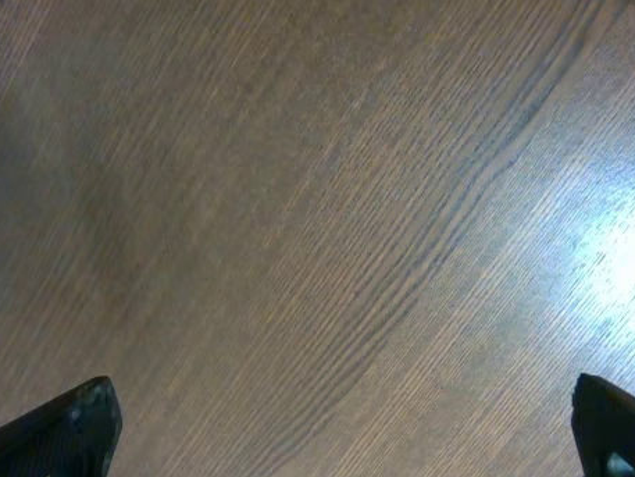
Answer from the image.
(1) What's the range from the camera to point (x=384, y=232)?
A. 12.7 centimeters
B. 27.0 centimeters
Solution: B
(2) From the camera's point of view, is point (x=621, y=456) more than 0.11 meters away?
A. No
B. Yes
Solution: A
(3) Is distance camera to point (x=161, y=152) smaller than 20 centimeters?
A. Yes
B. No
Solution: B
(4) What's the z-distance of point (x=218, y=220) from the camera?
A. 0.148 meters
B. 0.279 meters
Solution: B
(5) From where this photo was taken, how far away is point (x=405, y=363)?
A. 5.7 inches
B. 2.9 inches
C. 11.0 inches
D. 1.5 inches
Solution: C
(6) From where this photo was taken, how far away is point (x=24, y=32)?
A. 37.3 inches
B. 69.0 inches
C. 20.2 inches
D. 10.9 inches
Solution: D
